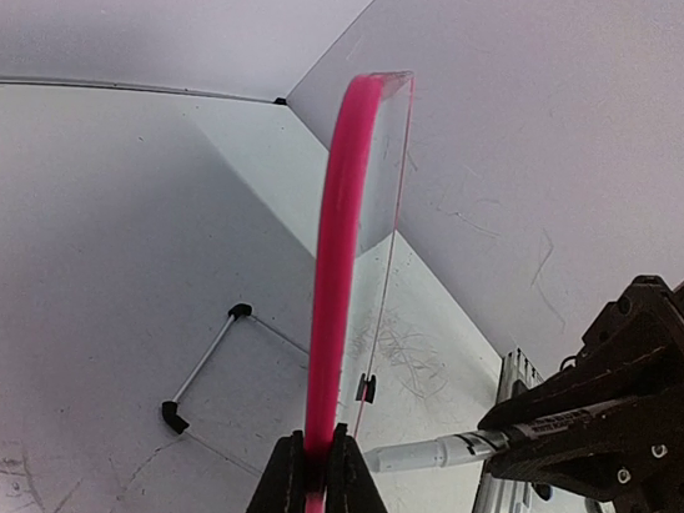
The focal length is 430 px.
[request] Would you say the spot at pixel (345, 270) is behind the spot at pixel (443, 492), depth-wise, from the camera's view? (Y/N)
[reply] N
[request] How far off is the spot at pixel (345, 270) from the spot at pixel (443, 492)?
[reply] approx. 0.468 meters
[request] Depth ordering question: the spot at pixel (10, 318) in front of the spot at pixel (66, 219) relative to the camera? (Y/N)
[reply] Y
